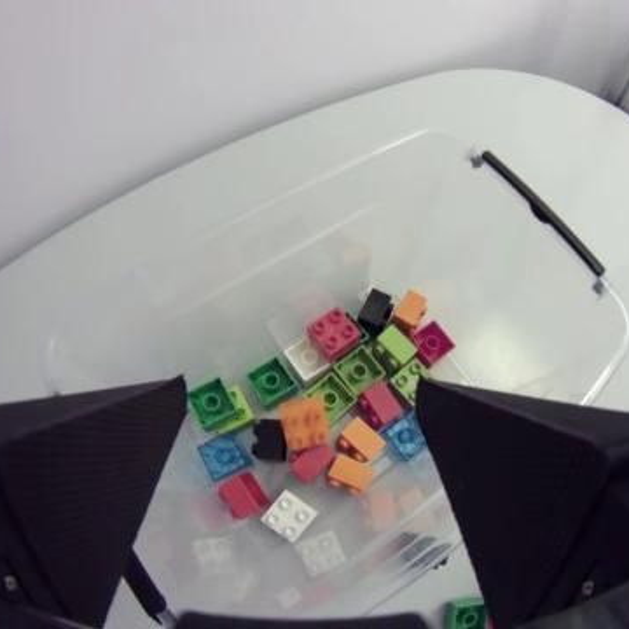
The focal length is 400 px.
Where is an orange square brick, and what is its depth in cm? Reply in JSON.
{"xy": [303, 413], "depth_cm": 28.6}
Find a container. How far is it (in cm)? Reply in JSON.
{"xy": [404, 221], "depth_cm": 28.9}
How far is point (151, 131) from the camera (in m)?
0.415
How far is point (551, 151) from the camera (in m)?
0.485
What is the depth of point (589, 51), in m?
0.791
